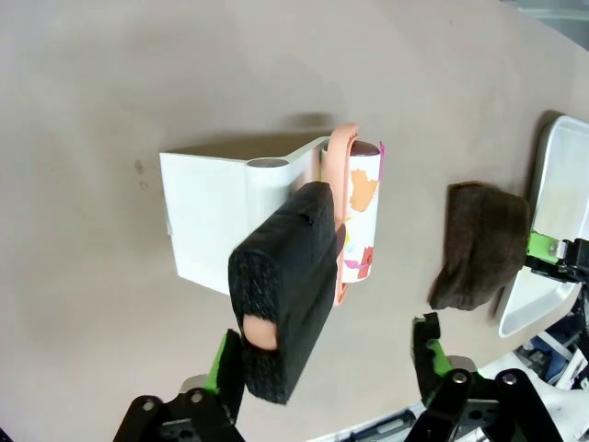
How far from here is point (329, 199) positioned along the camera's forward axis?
16.9cm

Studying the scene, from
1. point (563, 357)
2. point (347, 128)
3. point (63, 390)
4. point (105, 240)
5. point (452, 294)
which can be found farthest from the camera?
point (563, 357)

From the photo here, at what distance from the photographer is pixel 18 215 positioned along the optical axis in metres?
0.20

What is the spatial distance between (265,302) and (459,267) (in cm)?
31.7

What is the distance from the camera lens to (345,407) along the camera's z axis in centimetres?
42.7

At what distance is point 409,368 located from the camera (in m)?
0.44

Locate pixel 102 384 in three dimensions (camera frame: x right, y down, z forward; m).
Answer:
(-0.204, 0.168, 0.285)

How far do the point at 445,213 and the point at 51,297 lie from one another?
39.9 centimetres

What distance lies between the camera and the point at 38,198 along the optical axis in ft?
0.66

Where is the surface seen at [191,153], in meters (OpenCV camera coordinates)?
(-0.075, -0.053, 0.232)

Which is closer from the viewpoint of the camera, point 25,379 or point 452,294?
point 25,379

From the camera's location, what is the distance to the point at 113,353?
0.28 metres

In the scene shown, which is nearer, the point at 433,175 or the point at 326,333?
the point at 433,175

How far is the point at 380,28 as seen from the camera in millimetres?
235

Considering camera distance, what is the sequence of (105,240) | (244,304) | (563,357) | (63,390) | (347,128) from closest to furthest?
(244,304)
(347,128)
(105,240)
(63,390)
(563,357)

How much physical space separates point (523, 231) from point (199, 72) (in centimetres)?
36.7

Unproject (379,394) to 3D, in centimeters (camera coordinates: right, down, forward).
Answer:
(12.6, 25.0, 44.2)

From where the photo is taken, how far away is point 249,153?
24.6 cm

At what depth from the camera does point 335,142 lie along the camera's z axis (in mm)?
200

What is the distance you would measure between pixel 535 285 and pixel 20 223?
72.4cm

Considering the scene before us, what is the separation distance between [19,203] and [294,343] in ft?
0.76

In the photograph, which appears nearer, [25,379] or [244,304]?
[244,304]

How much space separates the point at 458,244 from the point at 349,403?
0.27 m
